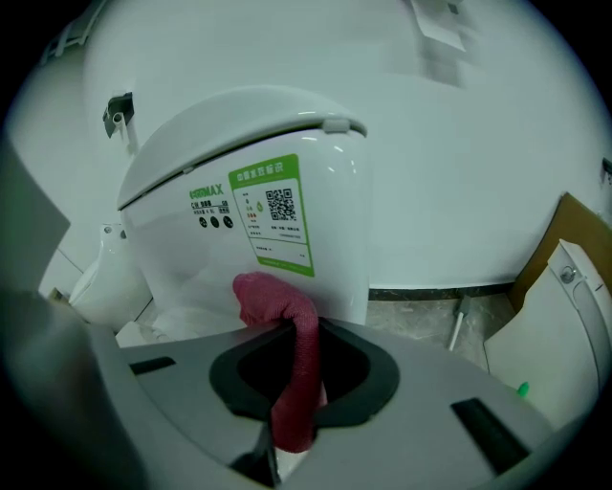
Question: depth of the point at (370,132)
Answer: 0.254 m

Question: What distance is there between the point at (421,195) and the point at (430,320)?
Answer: 0.521 m

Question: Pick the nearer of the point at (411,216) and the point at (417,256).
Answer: the point at (411,216)

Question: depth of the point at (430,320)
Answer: 0.460 m

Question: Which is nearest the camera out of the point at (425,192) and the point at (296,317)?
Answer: the point at (296,317)

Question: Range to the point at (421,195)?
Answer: 0.302 m

